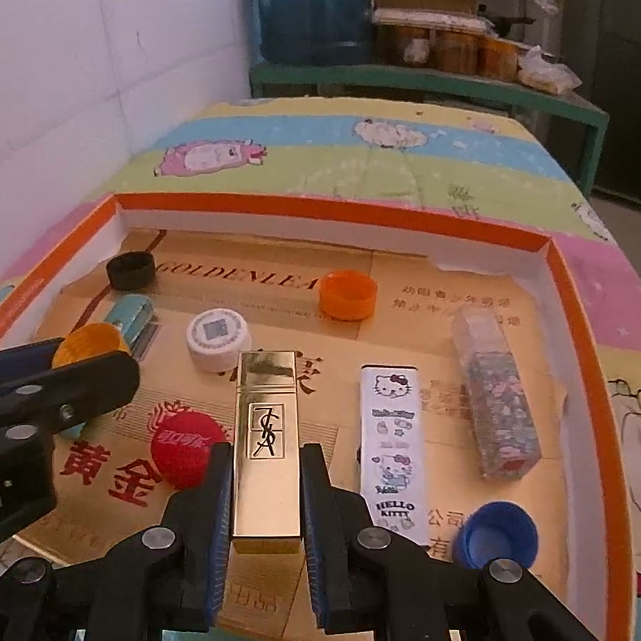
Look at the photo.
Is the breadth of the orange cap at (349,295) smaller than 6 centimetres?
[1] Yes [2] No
1
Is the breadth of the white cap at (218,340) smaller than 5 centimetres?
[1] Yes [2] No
1
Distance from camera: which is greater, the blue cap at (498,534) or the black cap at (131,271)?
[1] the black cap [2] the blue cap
1
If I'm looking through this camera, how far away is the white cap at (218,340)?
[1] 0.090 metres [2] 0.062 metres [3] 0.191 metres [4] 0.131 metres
3
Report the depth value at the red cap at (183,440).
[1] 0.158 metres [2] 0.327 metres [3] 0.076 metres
1
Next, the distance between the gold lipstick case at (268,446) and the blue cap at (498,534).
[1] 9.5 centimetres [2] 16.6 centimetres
1
